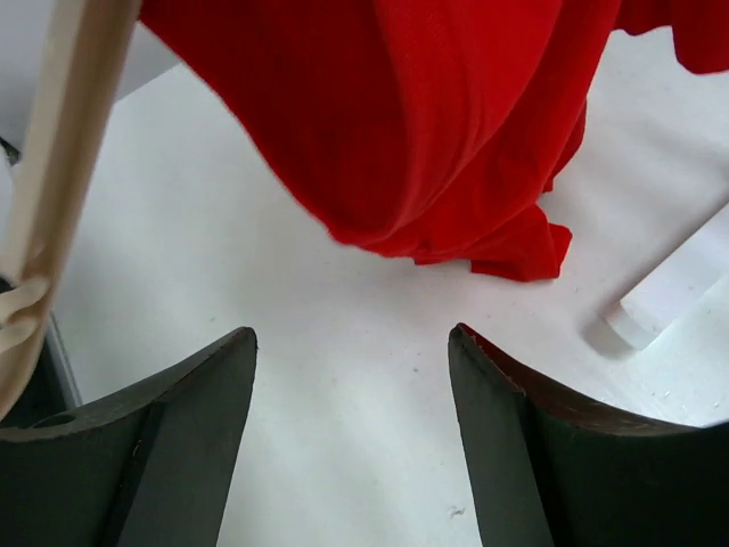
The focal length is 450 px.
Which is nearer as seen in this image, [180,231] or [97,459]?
[97,459]

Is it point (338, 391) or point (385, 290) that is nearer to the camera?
point (338, 391)

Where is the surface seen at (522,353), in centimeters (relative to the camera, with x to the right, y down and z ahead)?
(10.2, 5.1, 29.5)

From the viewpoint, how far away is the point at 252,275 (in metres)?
0.367

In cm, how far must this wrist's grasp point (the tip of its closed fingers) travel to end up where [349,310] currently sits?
18.6

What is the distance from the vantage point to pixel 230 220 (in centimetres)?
39.8

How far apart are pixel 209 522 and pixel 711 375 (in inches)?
11.49

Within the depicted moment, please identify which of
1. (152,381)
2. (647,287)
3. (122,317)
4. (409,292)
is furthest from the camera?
(122,317)

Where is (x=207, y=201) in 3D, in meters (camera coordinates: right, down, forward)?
(-0.147, -0.070, 0.415)

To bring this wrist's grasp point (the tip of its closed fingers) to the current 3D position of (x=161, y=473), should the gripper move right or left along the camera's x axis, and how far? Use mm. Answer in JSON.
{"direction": "left", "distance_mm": 33}

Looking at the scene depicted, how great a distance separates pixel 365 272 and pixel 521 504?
27.0 centimetres

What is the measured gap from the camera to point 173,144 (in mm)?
462

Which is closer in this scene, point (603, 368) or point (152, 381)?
point (152, 381)

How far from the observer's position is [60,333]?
378mm

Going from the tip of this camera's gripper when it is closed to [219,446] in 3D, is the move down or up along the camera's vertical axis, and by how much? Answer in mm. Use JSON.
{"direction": "down", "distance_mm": 24}

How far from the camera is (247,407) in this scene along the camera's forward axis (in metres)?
0.141

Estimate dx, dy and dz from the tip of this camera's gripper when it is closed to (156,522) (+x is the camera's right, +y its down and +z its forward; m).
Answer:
(-0.033, 0.025, -0.068)

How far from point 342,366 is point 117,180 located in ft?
1.040

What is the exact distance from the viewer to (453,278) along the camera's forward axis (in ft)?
1.081

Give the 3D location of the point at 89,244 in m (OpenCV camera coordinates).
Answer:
(-0.261, -0.031, 0.420)

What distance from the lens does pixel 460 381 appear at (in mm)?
131

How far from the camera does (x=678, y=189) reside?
0.326 m

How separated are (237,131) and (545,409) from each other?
44.0 centimetres

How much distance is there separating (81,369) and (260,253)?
0.170 metres

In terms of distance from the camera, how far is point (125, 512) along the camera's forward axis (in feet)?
0.231

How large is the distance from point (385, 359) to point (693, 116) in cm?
31.0

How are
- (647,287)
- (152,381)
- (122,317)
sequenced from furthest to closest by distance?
(122,317) > (647,287) > (152,381)
